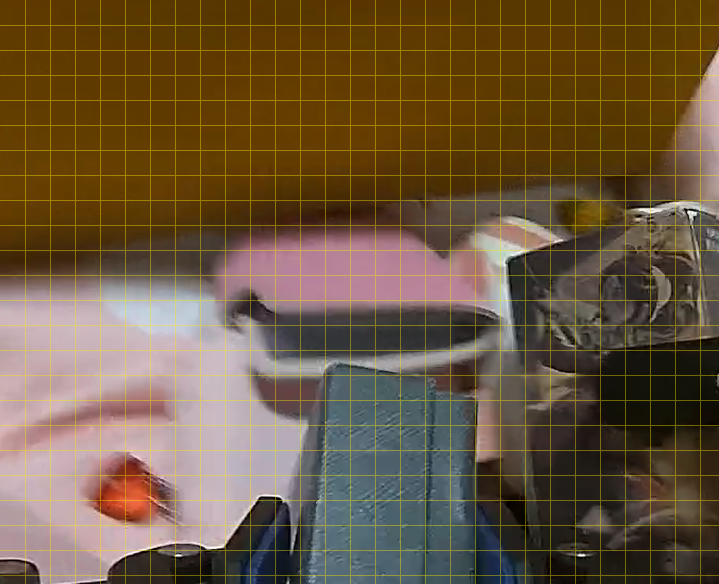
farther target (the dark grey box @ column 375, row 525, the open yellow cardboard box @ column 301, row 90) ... open yellow cardboard box
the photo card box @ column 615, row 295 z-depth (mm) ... 183
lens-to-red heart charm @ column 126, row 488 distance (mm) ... 230
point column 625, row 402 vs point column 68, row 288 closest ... point column 625, row 402
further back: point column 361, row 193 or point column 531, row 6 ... point column 361, row 193
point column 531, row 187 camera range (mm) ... 324
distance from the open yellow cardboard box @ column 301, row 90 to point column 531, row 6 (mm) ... 81
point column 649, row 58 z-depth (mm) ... 277
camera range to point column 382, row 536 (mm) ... 121
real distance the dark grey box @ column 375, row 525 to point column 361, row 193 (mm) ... 192
